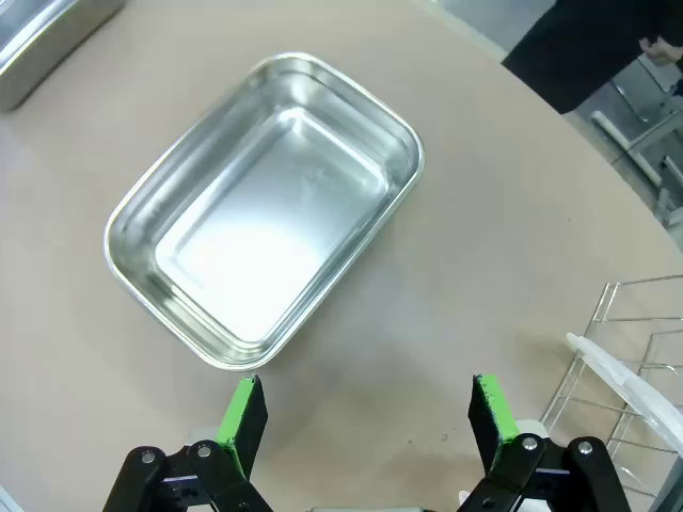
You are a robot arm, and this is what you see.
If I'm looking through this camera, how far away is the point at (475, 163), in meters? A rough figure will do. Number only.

0.29

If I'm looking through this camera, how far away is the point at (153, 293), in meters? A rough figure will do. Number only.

0.22

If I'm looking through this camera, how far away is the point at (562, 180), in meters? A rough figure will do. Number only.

0.30

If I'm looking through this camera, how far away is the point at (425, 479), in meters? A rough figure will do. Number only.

0.24

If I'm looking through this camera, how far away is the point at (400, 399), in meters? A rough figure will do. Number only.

0.25

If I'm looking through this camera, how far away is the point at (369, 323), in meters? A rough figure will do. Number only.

0.26

